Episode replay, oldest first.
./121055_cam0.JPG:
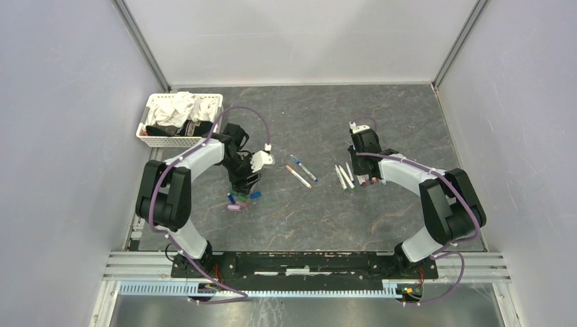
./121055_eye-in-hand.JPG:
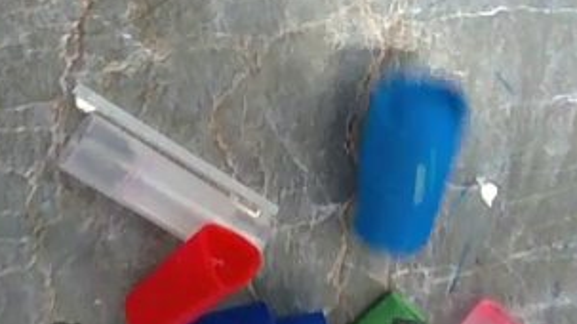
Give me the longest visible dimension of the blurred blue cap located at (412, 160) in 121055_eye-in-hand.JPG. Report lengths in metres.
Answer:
In real life, the blurred blue cap located at (412, 160) in 121055_eye-in-hand.JPG is about 0.034 meters long.
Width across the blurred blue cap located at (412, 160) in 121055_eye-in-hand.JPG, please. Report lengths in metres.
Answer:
The physical width of the blurred blue cap located at (412, 160) in 121055_eye-in-hand.JPG comes out to 0.016 meters.
